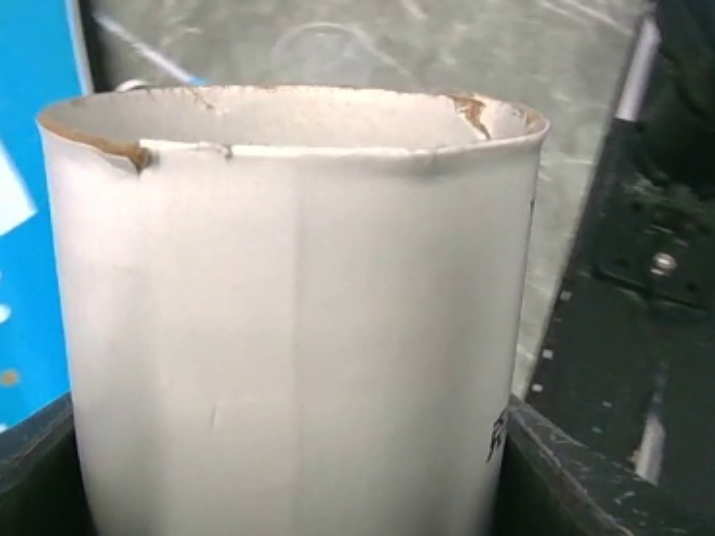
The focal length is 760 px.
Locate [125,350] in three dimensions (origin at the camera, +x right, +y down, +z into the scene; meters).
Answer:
(-0.026, 0.009, 0.083)

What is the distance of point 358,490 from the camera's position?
0.086 metres

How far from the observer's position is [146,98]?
0.119 meters

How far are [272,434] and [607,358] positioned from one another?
36.2 cm

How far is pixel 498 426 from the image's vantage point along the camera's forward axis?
0.103 m

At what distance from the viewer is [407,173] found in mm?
75

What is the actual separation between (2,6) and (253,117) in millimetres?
428

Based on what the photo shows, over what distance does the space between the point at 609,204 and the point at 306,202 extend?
41.2 centimetres

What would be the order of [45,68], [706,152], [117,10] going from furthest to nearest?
[117,10] → [45,68] → [706,152]

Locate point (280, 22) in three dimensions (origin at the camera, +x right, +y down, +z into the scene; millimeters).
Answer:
(-53, -167, 525)

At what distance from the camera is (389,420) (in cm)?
8.4

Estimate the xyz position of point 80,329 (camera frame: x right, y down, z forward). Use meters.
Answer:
(-0.033, 0.007, 0.089)

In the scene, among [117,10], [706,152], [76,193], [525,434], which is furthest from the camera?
[117,10]

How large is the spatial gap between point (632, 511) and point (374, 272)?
39 millimetres

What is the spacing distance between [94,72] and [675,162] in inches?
14.26

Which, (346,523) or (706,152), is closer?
(346,523)

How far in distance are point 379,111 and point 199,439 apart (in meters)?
0.066

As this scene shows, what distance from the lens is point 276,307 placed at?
77 millimetres

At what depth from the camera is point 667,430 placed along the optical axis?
39.4 centimetres

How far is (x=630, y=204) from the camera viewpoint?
45.3 centimetres

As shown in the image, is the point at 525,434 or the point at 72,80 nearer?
the point at 525,434

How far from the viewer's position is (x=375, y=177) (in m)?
0.074

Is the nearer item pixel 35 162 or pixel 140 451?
pixel 140 451
